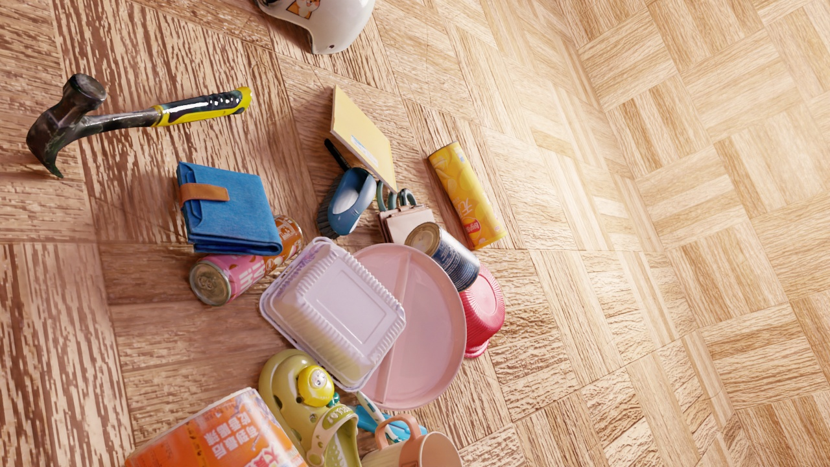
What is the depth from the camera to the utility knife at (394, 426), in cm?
79.1
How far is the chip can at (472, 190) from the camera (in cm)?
118.7
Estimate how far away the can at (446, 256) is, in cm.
93.6
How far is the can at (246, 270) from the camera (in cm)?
69.8
